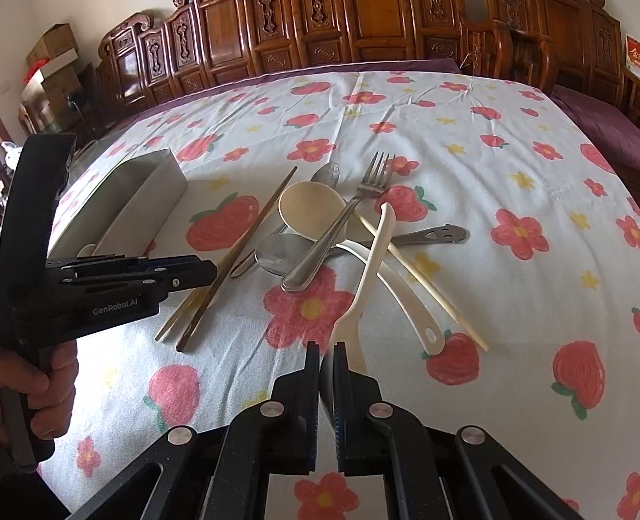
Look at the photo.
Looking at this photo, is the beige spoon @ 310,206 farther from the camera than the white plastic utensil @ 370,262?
Yes.
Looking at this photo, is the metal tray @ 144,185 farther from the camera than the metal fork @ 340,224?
Yes.
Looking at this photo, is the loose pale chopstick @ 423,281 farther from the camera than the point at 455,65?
No.
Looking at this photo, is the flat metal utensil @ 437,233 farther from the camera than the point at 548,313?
Yes.
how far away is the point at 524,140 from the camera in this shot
The depth is 29.4 cm.
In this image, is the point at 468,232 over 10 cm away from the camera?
Yes.
